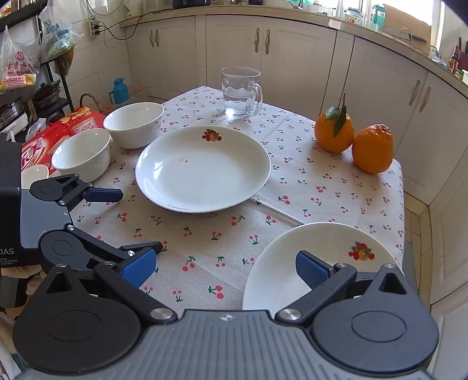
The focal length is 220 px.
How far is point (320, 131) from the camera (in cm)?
34.7
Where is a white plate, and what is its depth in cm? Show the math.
Pixel: (184, 172)
Edges: (135, 174), (270, 163)
Apparent span = √((270 − 135)² + (174 − 163)²) = 135 px
Physical span ≈ 17.6 cm
Distance from the camera = focal length × physical span ÷ apparent span = 220 × 17.6 ÷ 135 = 28.7 cm
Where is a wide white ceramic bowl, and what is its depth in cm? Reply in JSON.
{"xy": [145, 117], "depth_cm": 36.9}
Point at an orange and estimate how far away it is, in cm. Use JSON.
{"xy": [373, 145], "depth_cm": 29.3}
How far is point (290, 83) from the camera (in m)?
0.989
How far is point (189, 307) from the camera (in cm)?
18.9
